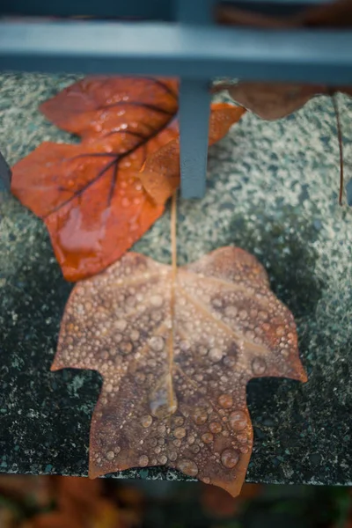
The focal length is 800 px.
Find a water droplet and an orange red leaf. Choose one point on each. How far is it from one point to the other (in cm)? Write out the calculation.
Water droplet: at (163, 398), depth ~ 41.8 cm
Orange red leaf: at (101, 168), depth ~ 41.7 cm
Difference across the image ~ 12.4 cm
Depth difference = 41.8 - 41.7 = 0.1 cm
Total distance = sqrt(difference across the image**2 + depth difference**2) = sqrt(12.4**2 + 0.1**2) = 12.4 cm
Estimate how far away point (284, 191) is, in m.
0.43
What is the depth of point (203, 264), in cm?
42.2
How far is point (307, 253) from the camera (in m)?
0.43
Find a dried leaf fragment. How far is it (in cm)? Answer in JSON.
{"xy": [186, 374], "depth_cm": 41.8}
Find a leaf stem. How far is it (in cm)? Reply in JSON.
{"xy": [172, 291], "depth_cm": 41.8}
